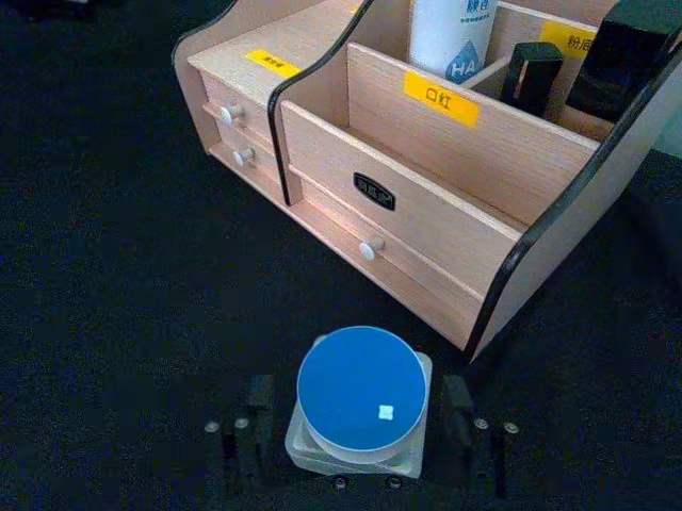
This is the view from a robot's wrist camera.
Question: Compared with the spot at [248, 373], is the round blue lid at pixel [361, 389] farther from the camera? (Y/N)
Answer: N

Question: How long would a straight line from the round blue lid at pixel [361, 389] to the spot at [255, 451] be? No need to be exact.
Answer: about 0.05m

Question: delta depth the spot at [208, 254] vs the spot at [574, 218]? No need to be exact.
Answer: about 0.09m

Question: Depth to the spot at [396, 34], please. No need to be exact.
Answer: about 0.29m

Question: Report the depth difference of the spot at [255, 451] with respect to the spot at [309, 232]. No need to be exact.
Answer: about -0.18m

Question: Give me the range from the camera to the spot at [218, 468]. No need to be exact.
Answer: about 0.12m

